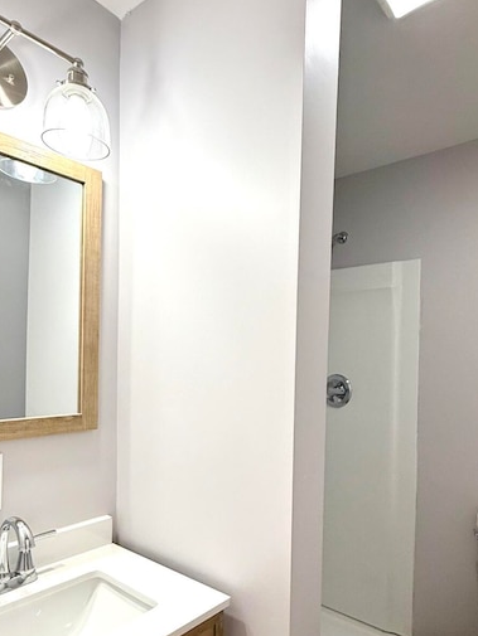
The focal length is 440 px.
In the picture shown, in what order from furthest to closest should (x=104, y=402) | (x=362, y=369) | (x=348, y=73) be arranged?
1. (x=362, y=369)
2. (x=348, y=73)
3. (x=104, y=402)

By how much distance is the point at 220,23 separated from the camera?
1.19m

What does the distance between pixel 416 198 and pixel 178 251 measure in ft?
4.63

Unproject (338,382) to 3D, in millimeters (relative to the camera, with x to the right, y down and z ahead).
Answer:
(547, 360, 2309)

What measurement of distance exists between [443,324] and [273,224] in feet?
4.37

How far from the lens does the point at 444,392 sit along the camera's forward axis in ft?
6.35

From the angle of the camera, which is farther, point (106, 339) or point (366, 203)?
point (366, 203)

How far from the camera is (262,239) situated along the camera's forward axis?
40.3 inches

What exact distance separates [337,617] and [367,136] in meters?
2.42

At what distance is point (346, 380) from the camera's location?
2281mm

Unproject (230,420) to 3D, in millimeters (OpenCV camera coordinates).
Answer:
(-19, 256, 1050)

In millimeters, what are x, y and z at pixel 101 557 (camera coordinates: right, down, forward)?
(-389, 687, 1200)

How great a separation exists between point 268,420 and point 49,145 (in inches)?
33.7

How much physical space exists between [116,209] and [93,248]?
0.54ft

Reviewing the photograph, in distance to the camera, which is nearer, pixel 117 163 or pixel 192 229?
pixel 192 229

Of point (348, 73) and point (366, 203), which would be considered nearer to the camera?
point (348, 73)

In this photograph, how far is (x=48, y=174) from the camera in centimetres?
126

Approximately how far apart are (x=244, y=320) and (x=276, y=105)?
0.48 meters

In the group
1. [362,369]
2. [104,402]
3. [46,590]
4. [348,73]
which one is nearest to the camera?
[46,590]

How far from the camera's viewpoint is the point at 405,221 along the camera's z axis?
7.06 feet

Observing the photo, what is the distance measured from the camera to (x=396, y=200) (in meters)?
2.20

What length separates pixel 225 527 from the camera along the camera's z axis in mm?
1032

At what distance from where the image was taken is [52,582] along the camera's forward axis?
104cm
